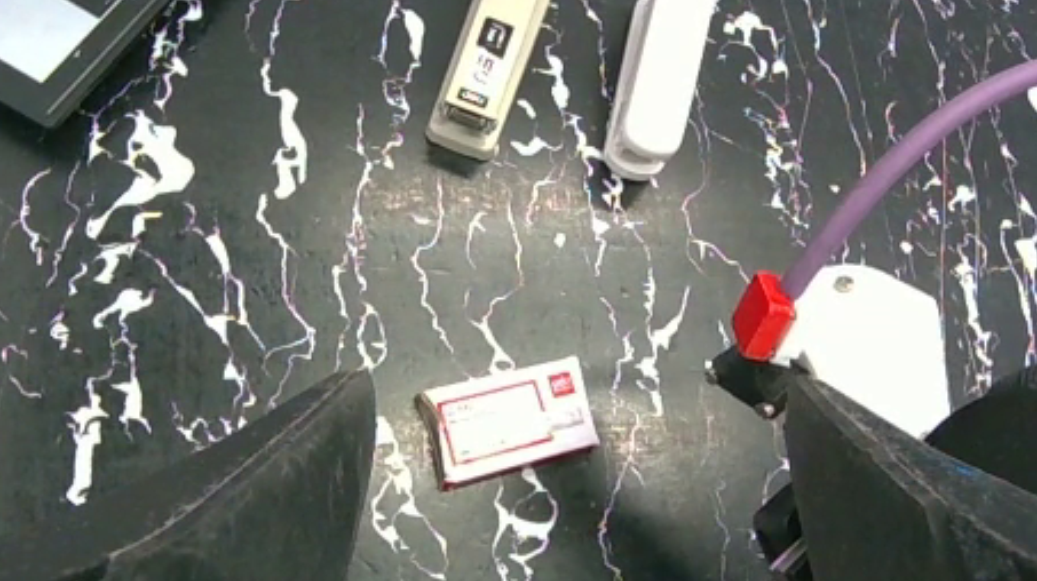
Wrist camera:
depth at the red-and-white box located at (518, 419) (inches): 14.5
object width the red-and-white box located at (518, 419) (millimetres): 38
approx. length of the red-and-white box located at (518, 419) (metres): 0.065
